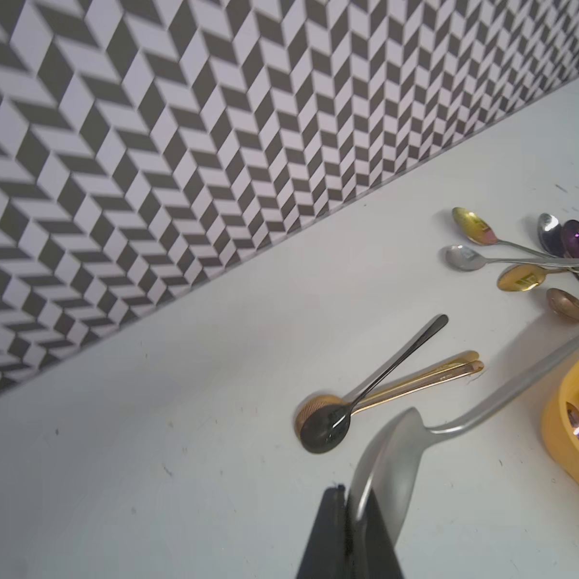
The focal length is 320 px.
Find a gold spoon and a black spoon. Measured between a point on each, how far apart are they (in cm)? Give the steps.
Gold spoon: pixel (566, 304), depth ≈ 36.5 cm
Black spoon: pixel (325, 427), depth ≈ 32.3 cm
Gap across the image ≈ 29.4 cm
Depth gap = 36.5 − 32.3 = 4.2 cm
Total distance = √(gap across the image² + depth gap²) = √(29.4² + 4.2²) = 29.7 cm
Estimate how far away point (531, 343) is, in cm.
36.3
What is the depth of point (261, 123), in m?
0.346
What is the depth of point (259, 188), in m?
0.400
